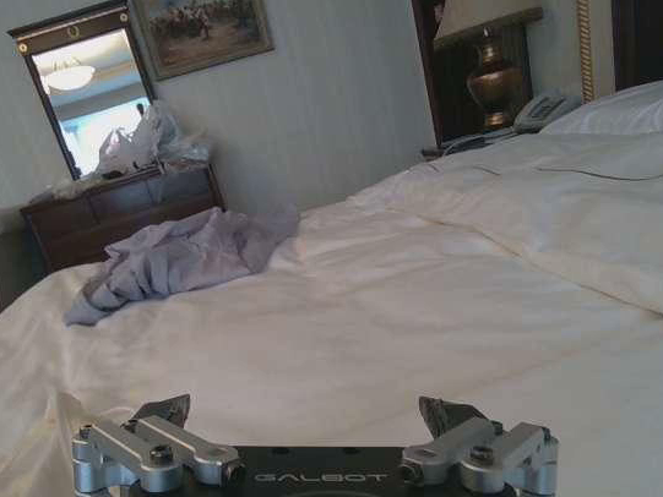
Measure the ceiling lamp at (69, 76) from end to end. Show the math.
True span ≈ 20.6 cm
Endpoints: (63, 90), (77, 60)
Span in pixels = √((77 - 63)² + (90 - 60)²) = 33 px
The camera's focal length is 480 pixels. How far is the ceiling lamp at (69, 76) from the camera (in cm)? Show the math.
Distance = focal length × true span / span in pixels = 480 × 20.6 / 33 = 299.6 cm
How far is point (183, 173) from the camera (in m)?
2.804
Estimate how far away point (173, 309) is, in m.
0.823
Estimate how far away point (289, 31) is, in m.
3.088
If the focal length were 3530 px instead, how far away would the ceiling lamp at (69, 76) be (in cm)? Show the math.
Distance = focal length × true span / span in pixels = 3530 × 20.6 / 33 = 2203.6 cm
